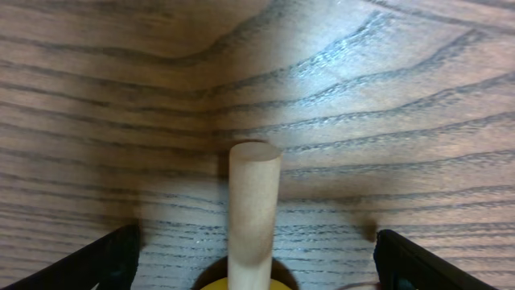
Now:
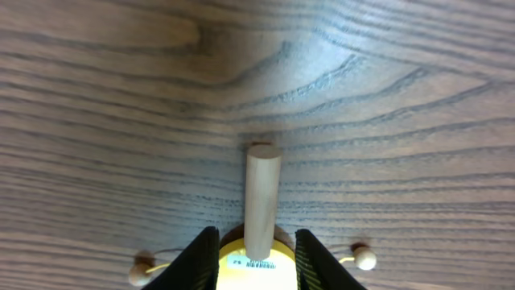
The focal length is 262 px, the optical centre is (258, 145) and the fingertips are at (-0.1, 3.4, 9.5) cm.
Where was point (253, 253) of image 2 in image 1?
out of view
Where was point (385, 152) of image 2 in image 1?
[421, 153]
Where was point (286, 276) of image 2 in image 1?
out of view
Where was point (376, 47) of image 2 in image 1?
[410, 0]
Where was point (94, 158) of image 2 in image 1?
[6, 171]
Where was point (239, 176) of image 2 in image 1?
[217, 192]
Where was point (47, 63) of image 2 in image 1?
out of view
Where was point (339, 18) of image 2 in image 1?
out of view
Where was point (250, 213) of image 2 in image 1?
[236, 241]
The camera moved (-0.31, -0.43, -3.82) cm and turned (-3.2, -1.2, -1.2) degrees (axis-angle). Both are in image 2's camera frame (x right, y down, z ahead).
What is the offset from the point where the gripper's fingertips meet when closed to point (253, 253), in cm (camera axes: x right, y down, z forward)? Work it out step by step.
Match in image 1: out of view, so can't triangulate
Depth ≈ 13.1 cm
Right of the camera = (x - centre x) * depth / focal length = (253 - 258) * 13.1 / 262 = -0.2 cm
Down from the camera = (y - centre y) * depth / focal length = (253 - 145) * 13.1 / 262 = 5.4 cm
From the fingertips = (right, down, depth) - fingertips = (-0.2, 5.4, 13.1) - (-0.1, 3.4, 9.5) = (-0.1, 2.0, 3.6) cm
Between the fingers? no
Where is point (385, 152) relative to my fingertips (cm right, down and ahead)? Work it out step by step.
Match in image 1: (421, 153)
Lens distortion: small
Without the rotation = (421, 153) rotated by (3.2, 1.2, 1.2) degrees = (429, 142)
Shift in x = 429 - 385 = 44 px
Pixels from centre = 429 - 258 = 171 px
Depth = (focal length * move right - pixels from centre * move ahead) / shift = (262 * (-0.31) - 171 * (-3.82)) / 44 = (-81.22 - (-653.22)) / 44 = 572 / 44 = 13.0 cm
Right of the camera = (x - centre x) * depth / focal length = (385 - 258) * 13.0 / 262 = 6.3 cm
Down from the camera = (y - centre y) * depth / focal length = (152 - 145) * 13.0 / 262 = 0.3 cm
From the fingertips = (right, down, depth) - fingertips = (6.3, 0.3, 13.0) - (-0.1, 3.4, 9.5) = (6.4, -3.1, 3.5) cm
Between the fingers? no
